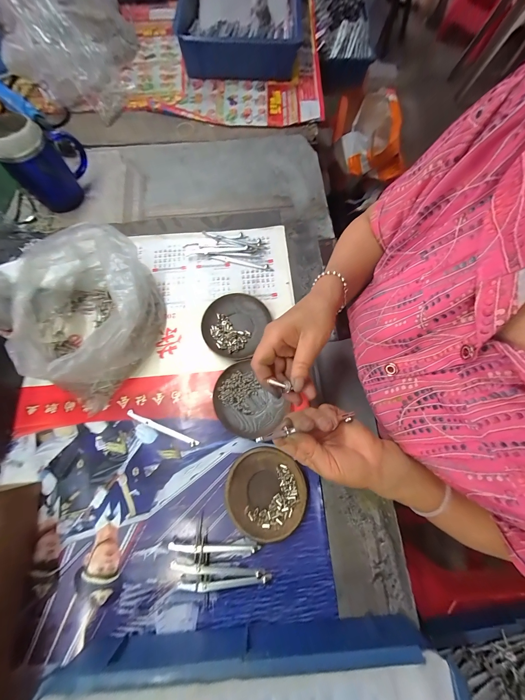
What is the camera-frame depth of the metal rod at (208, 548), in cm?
33.9
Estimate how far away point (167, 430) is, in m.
0.385
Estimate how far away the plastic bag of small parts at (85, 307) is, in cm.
38.7
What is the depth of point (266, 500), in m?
0.347
